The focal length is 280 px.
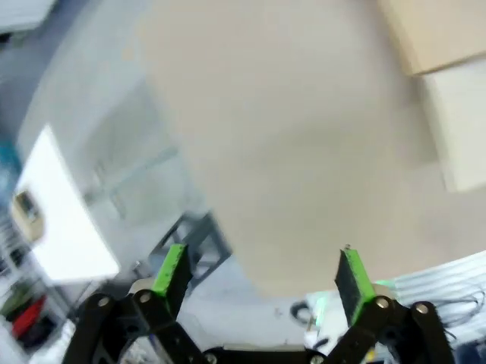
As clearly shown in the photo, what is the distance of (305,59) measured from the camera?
1.101 feet

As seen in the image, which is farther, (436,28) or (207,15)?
(207,15)

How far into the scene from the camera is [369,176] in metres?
0.365

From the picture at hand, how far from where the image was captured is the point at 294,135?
389 mm

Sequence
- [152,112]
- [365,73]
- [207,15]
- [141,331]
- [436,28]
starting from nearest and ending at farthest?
[141,331]
[436,28]
[365,73]
[207,15]
[152,112]

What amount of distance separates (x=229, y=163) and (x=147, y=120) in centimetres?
140.8

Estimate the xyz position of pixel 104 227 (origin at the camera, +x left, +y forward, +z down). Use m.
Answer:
(1.334, 2.421, 0.399)

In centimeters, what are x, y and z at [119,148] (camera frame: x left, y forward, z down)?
(91.4, 188.9, -27.9)

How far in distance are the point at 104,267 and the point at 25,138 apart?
9.179 feet

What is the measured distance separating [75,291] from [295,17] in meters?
4.636

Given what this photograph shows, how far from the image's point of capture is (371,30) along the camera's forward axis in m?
0.283

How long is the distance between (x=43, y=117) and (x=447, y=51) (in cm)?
304.4

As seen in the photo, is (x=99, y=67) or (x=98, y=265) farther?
(x=99, y=67)

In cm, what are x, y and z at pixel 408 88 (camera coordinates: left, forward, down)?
(-21.2, 29.3, -12.4)

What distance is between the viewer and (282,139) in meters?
0.399

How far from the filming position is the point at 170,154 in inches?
67.26

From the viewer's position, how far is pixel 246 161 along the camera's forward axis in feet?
1.444

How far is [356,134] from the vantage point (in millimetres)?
350

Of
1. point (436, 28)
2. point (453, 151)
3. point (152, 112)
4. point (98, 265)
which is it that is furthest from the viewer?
point (152, 112)

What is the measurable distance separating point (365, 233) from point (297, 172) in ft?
0.480

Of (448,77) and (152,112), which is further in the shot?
(152,112)

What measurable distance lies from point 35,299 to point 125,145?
4.172 m

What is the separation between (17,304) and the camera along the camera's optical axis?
3286 millimetres
